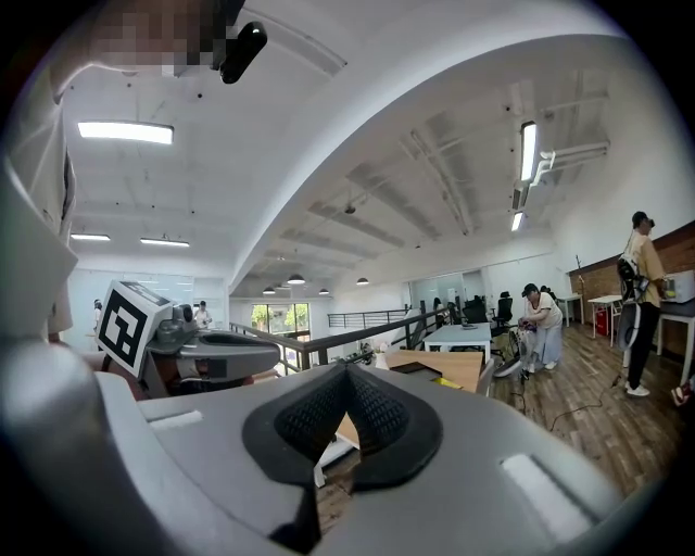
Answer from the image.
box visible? yes
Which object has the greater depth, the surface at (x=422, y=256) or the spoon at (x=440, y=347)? not found
